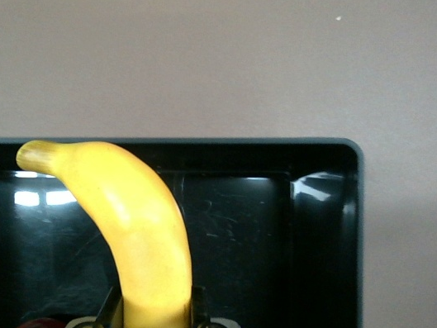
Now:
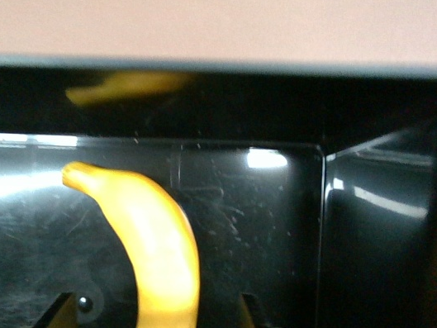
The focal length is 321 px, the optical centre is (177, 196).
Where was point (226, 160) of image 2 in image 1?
[223, 184]
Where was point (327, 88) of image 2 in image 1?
[278, 148]
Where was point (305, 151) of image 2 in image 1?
[278, 176]
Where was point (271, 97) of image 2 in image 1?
[247, 151]
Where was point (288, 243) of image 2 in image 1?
[269, 241]
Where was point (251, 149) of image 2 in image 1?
[240, 175]
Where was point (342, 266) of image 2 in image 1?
[305, 255]
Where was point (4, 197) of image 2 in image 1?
[66, 215]
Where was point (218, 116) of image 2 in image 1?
[216, 159]
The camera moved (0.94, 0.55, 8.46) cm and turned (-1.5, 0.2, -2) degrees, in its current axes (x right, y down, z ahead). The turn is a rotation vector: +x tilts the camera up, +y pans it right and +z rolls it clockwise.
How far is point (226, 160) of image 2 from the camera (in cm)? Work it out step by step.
In image 1: (223, 184)
Lens distortion: small
Corrected for the turn = (223, 184) rotated by (1.5, -0.2, 2) degrees = (222, 177)
Parallax in y = 177 − 160 = 17 px
Pixels from centre = 177 − 196 = -19 px
Depth = (focal length × move down − pixels from centre × move ahead) ÷ parallax = (321 × 0.55 − (-19) × 8.46) ÷ 17 = (176.55 − (-160.74)) ÷ 17 = 337.29 ÷ 17 = 19.8 cm
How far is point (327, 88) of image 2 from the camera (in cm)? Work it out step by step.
In image 1: (278, 148)
Lens distortion: small
Corrected for the turn = (278, 148) rotated by (1.5, -0.2, 2) degrees = (279, 143)
Parallax in y = 143 − 88 = 55 px
Pixels from centre = 143 − 196 = -53 px
Depth = (focal length × move down − pixels from centre × move ahead) ÷ parallax = (321 × 0.55 − (-53) × 8.46) ÷ 55 = (176.55 − (-448.38)) ÷ 55 = 624.93 ÷ 55 = 11.4 cm
